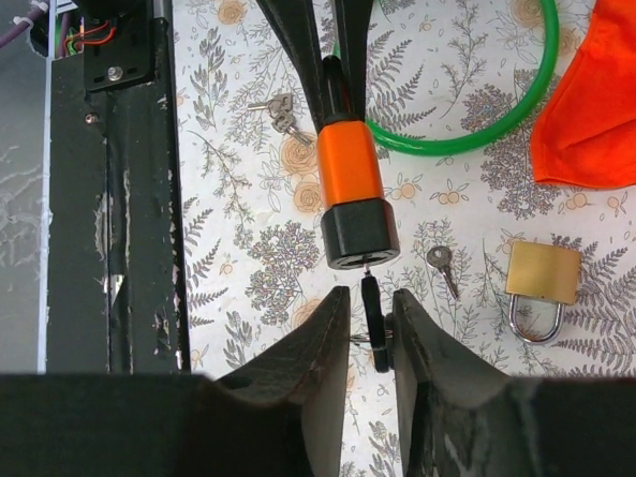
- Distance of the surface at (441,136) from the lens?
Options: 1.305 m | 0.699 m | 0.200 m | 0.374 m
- 0.374 m
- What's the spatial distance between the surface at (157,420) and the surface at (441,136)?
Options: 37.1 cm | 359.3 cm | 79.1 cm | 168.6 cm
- 37.1 cm
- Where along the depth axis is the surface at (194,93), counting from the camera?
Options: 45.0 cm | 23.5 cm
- 45.0 cm
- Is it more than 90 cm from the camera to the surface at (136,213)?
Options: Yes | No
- No
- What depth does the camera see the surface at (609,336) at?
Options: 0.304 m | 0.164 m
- 0.304 m
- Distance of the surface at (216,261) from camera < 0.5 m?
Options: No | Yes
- Yes
